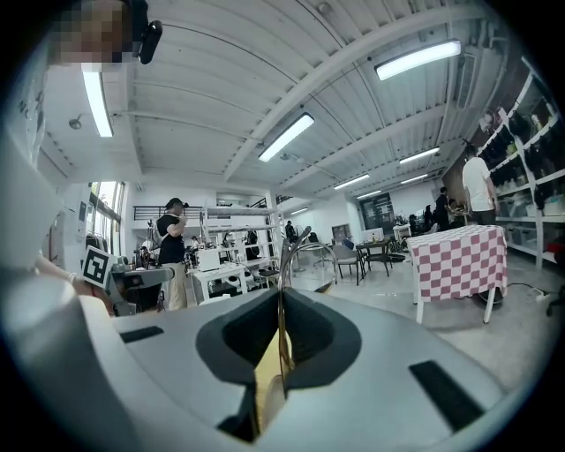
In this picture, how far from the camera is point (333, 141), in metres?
About 2.540 m from the camera.

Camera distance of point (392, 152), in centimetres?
I'd say 289.0 cm.

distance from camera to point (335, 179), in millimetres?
Roughly 4523 mm from the viewpoint.

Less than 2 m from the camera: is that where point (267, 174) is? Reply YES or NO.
NO

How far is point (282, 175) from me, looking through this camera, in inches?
The depth is 152.3 in.

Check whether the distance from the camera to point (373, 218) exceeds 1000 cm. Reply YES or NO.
NO

